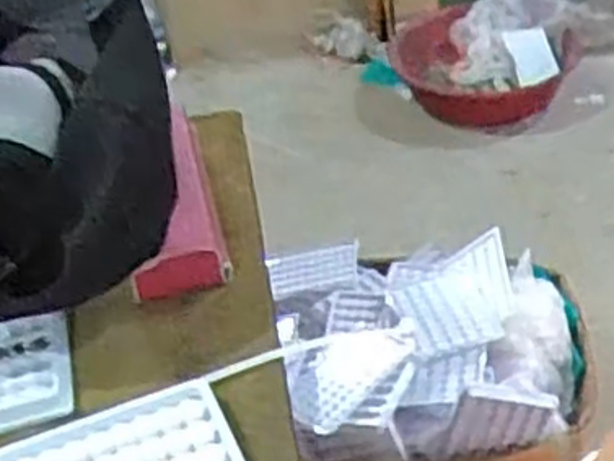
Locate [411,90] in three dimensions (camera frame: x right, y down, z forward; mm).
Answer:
(201, -270, 2014)

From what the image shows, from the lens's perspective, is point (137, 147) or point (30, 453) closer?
point (30, 453)

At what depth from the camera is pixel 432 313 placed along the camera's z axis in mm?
1059

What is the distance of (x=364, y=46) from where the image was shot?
218.4 cm

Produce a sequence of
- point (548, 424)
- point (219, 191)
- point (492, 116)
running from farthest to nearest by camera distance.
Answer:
point (492, 116)
point (548, 424)
point (219, 191)

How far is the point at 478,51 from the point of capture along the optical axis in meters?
2.004

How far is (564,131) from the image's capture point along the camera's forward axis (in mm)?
1893

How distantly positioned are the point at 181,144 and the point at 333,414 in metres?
0.440

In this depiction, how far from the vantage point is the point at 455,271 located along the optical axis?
1106mm

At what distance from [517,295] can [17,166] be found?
0.646 m

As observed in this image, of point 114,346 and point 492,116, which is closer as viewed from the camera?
point 114,346

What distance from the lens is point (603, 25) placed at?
2.035 meters

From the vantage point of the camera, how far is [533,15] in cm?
199.6

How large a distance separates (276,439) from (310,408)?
0.542m

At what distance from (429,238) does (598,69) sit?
19.00 inches

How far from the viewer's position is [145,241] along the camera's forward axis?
1.790ft

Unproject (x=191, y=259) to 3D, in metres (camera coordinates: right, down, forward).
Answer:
(-0.063, 0.016, 0.564)

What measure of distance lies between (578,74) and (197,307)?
1.525 meters

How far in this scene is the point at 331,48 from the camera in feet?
7.213

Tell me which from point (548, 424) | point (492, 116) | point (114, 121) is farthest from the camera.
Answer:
point (492, 116)

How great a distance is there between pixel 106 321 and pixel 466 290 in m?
0.584

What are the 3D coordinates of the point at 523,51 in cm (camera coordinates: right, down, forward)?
(40.5, -33.5, 195.1)

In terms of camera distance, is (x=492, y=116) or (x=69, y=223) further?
(x=492, y=116)
